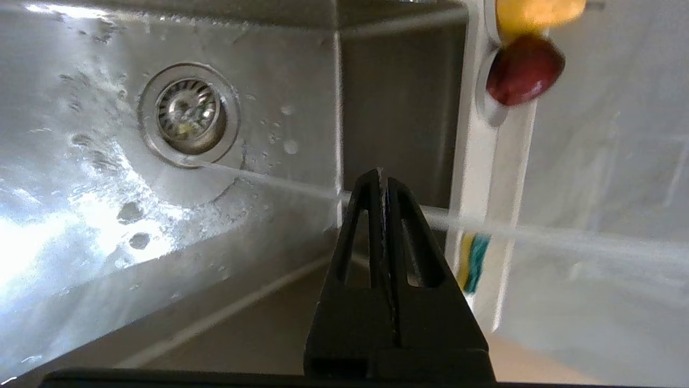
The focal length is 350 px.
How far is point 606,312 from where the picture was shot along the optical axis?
1.667 feet

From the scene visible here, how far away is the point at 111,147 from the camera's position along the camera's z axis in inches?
14.69

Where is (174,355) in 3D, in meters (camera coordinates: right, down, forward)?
(-0.207, 0.189, 0.420)

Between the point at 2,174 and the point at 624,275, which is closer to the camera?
the point at 2,174

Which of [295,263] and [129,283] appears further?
[295,263]

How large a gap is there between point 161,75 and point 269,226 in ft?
0.82

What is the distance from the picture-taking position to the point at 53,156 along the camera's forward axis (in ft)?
1.08

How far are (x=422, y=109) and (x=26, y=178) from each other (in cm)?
44.6

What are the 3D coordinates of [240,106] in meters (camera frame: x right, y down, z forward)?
(-0.144, -0.124, 0.475)

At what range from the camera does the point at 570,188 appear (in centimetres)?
50.9

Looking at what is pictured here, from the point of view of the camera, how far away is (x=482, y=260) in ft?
1.80

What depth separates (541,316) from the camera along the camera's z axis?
22.40 inches

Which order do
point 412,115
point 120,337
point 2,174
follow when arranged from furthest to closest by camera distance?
point 412,115, point 120,337, point 2,174

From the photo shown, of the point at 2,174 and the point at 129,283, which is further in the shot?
the point at 129,283

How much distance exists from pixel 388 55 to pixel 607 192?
361 mm

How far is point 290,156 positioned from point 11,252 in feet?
1.10

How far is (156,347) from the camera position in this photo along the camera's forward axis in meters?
0.42

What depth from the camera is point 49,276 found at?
1.115 ft

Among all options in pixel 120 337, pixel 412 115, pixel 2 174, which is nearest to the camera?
pixel 2 174

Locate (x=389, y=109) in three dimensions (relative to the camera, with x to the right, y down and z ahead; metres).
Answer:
(0.065, -0.132, 0.523)

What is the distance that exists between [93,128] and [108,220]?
97 mm

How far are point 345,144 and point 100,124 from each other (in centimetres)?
34.1

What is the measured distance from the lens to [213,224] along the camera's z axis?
1.567ft
